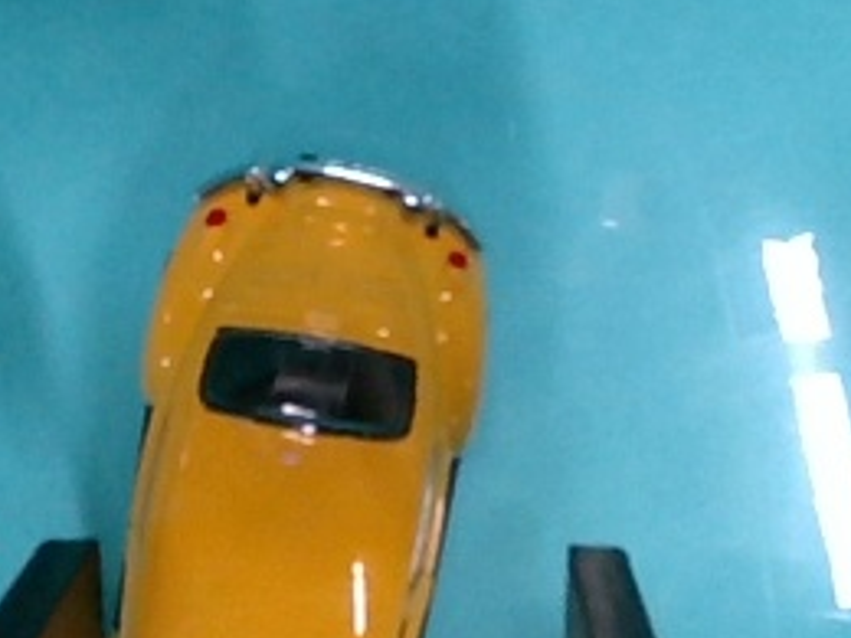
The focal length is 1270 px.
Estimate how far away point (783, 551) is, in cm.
19.4
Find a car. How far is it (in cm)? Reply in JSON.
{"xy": [283, 521], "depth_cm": 15.0}
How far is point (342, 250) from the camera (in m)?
0.16
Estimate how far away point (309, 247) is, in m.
0.16
